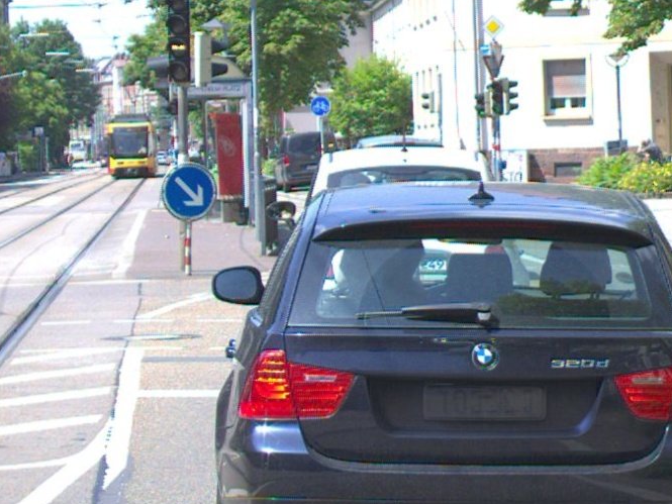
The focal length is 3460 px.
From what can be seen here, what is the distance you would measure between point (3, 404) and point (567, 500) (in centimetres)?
1049

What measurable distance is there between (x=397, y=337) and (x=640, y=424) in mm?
790

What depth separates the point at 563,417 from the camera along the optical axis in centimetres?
1058

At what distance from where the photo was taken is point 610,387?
1056 cm

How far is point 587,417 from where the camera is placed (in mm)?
10566

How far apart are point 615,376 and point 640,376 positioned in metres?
0.08

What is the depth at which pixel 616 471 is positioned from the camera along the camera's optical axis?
10.6 metres

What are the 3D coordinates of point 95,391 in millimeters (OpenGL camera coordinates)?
(-1474, -848, -21276)

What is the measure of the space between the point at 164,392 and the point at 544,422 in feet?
36.0

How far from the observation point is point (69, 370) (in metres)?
23.4

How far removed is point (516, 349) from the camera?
414 inches

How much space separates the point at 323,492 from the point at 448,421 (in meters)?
0.44

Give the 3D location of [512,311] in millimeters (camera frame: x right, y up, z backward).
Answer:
(581, -194, -11336)

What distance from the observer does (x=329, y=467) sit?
1061cm

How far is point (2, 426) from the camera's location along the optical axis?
18944 mm

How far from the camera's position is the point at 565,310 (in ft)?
35.1

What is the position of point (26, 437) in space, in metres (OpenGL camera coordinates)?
(-1.62, -0.97, -18.29)

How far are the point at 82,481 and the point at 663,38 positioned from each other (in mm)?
60979
